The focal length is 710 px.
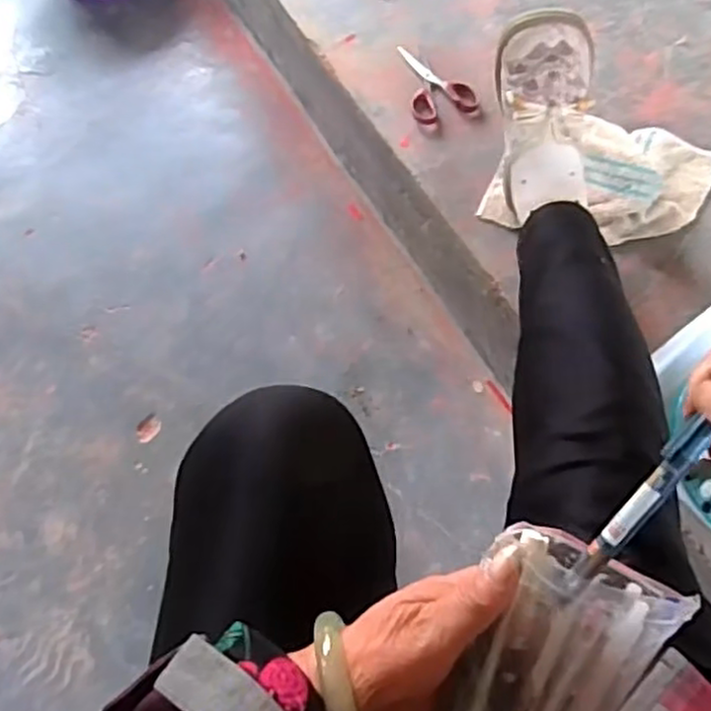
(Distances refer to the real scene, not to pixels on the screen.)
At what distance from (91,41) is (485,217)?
2.835 feet

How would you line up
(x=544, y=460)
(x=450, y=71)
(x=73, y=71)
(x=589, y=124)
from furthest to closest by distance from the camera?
(x=73, y=71) > (x=450, y=71) > (x=589, y=124) > (x=544, y=460)

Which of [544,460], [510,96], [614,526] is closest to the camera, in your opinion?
[614,526]

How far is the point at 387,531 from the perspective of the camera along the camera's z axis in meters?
0.51

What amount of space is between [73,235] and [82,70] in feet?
1.22

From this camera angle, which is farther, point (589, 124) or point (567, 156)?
point (589, 124)

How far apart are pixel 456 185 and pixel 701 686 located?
1.950 feet

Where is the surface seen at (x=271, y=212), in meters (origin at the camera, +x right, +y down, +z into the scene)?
(-0.128, -0.217, 1.066)

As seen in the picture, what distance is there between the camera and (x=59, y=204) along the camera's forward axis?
108.1cm

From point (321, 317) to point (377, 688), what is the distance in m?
0.68

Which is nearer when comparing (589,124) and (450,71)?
(589,124)

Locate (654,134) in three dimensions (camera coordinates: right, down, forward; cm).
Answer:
(35.4, -26.2, 83.8)

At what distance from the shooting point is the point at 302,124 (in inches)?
44.80

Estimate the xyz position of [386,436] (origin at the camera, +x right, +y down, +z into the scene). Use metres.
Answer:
(0.039, 0.103, 0.908)

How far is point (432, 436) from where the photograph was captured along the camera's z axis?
2.964ft

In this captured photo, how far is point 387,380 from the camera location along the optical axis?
934mm

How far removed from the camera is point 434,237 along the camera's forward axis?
885mm

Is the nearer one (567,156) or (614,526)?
(614,526)

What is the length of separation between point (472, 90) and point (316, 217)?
0.29 meters

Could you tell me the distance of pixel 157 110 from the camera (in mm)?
1179

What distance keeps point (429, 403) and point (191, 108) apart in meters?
0.66

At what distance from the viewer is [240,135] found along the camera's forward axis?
44.94 inches

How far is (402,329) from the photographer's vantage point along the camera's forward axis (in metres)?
0.96
